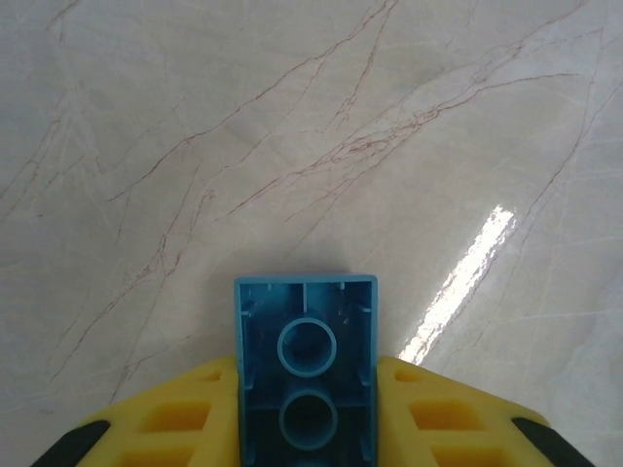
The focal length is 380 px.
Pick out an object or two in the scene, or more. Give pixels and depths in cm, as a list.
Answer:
- light blue brick [307, 355]: 9.1 cm
- table [293, 146]: 10.9 cm

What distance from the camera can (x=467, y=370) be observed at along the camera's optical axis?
0.108 m

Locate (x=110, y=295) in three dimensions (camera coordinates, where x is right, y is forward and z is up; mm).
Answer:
(-53, 104, -17)

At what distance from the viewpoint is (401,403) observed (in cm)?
6.9

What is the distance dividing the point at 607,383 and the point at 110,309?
14.3 cm

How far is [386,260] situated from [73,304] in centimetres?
8.7

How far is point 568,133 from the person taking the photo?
11.3 cm

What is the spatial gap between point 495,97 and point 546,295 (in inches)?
2.36

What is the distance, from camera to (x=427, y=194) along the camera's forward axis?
11.0 cm

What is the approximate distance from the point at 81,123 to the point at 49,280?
44 millimetres

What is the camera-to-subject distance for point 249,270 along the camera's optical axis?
106 mm

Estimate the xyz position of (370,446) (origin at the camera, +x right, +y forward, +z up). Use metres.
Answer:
(0.012, 0.073, -0.041)

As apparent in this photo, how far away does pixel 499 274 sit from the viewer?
0.110 m

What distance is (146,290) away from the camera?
10.4 cm

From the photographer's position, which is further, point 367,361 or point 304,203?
point 304,203

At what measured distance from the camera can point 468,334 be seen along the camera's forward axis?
4.27 inches
